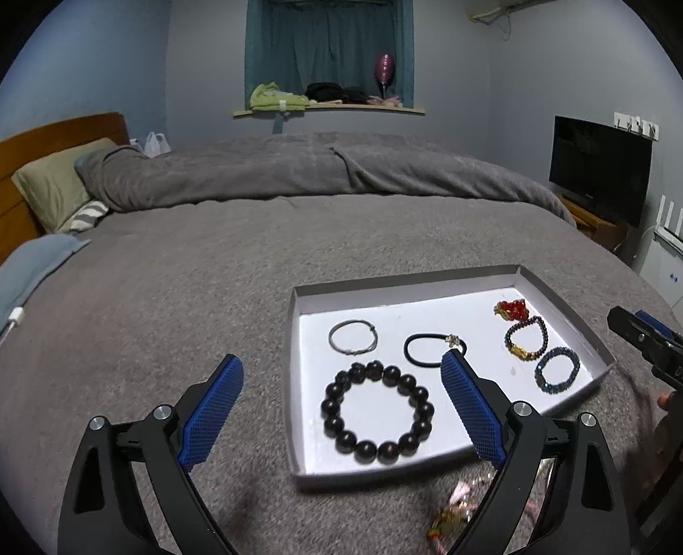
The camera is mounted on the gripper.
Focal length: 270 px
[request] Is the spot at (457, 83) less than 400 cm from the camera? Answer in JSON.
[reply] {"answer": true}
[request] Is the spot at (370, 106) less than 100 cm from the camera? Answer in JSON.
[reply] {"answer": false}
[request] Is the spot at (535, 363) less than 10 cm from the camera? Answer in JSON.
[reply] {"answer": false}
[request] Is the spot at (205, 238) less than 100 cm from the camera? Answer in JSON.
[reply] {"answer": true}
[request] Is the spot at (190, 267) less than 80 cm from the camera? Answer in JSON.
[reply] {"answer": true}
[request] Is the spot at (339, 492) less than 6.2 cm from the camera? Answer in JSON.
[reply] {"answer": false}
